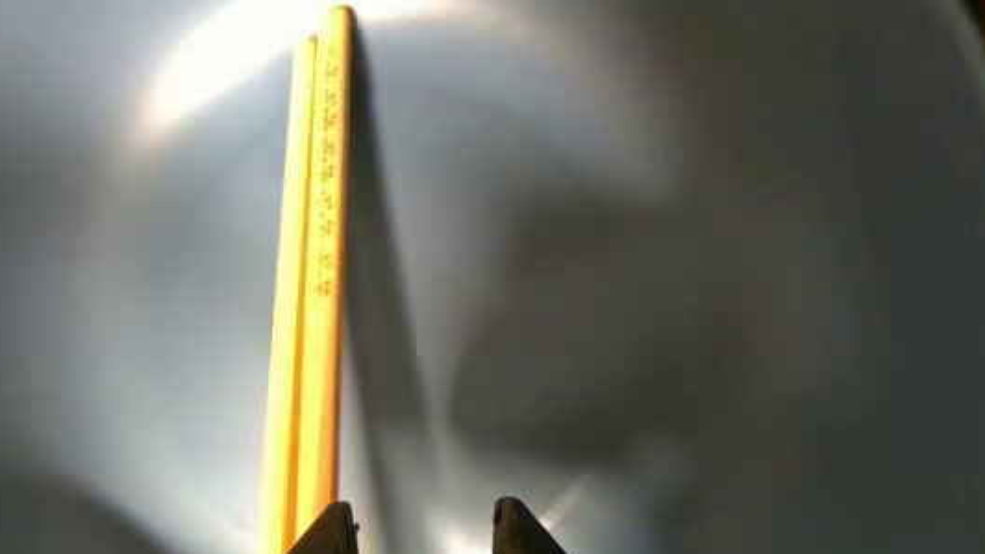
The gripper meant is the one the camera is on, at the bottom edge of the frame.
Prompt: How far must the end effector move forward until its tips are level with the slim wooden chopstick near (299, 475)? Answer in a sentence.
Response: To be level with the slim wooden chopstick near (299, 475), the gripper must still advance 0.7 inches.

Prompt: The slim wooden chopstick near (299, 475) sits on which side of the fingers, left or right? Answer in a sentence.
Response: Relative to the end effector, the slim wooden chopstick near (299, 475) falls on the left.

